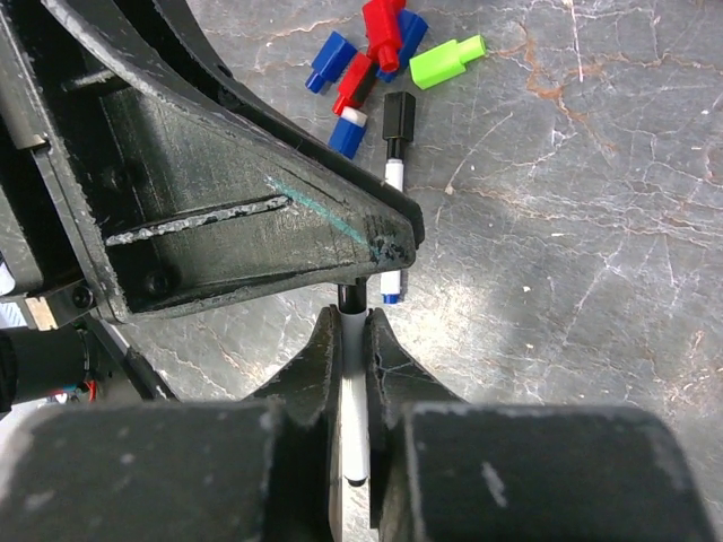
How long is the blue cap at <334, 55> please (centimeters)? Round it.
3
What is the length of the black cap at <400, 104> at its widest or tallest, whichever is longer (centimeters)? Round it.
3
Before the grasp: does the blue cap at <334, 55> fit within a 4 centimeters grip aperture? Yes or no?
yes
